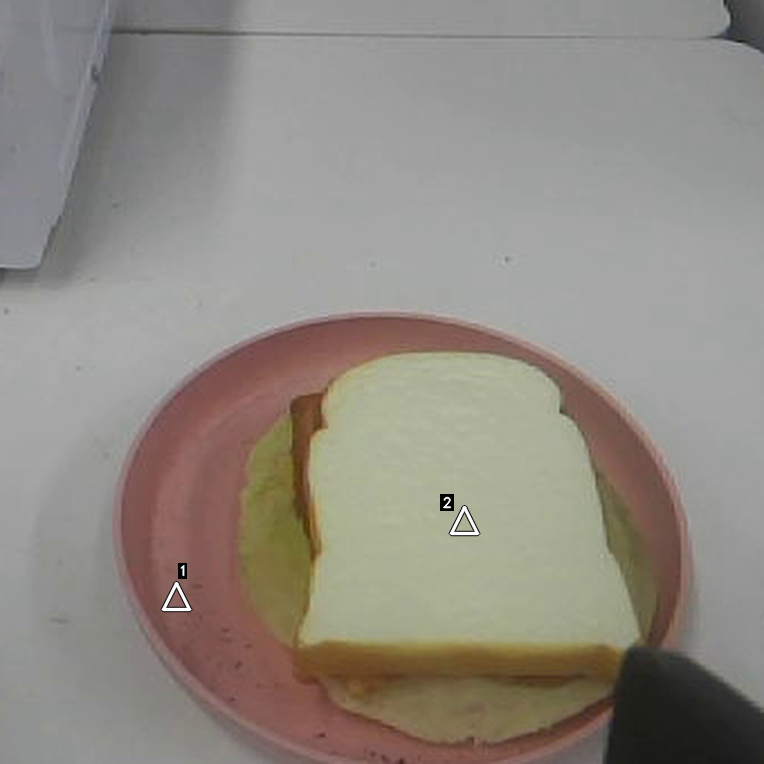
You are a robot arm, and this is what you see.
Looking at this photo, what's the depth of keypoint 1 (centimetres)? 41.6 cm
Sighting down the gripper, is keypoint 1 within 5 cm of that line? No
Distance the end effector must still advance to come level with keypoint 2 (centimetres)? 24.8 cm
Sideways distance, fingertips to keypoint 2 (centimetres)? Right 6.5 cm
